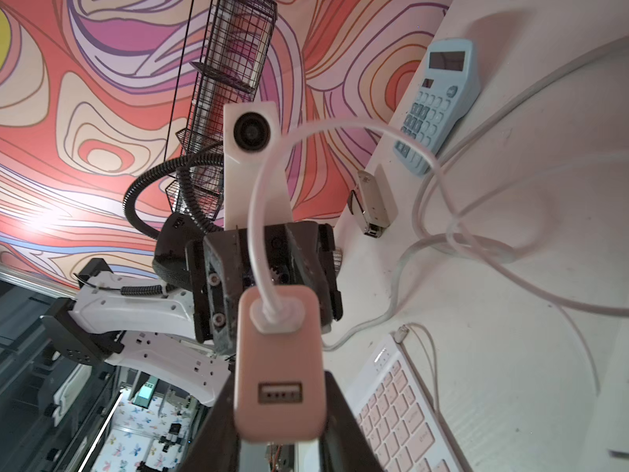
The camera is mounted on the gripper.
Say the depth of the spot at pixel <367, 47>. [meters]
0.548 meters
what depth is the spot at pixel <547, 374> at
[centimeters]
18.4 centimeters
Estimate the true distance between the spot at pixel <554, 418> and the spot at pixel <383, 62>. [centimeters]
58.1 centimeters
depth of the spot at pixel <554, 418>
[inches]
6.9 inches
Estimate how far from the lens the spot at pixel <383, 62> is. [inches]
22.2 inches
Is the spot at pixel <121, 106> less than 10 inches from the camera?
no
